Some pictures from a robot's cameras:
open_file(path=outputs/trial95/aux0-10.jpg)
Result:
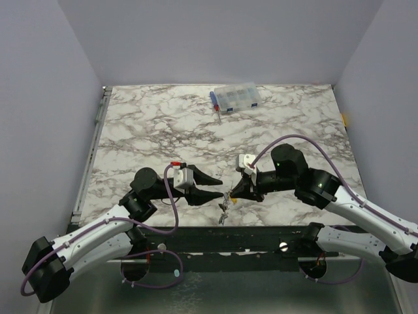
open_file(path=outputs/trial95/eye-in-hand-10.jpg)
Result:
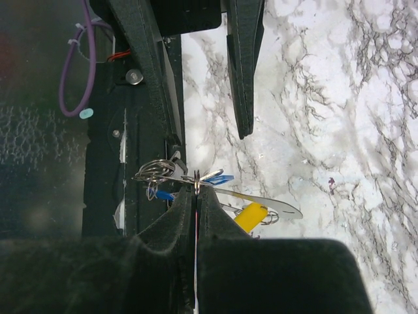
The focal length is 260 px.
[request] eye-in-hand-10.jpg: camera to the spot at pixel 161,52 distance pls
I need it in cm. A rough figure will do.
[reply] 12 centimetres
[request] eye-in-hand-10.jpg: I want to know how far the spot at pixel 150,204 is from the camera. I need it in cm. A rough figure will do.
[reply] 37 centimetres
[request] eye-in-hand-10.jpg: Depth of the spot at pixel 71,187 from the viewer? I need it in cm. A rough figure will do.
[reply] 38 centimetres
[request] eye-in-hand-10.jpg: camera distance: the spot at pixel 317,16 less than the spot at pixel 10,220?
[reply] No
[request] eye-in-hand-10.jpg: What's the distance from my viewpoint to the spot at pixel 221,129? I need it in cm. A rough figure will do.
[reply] 40 centimetres
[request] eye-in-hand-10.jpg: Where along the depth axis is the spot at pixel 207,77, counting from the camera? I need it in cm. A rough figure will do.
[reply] 42 centimetres
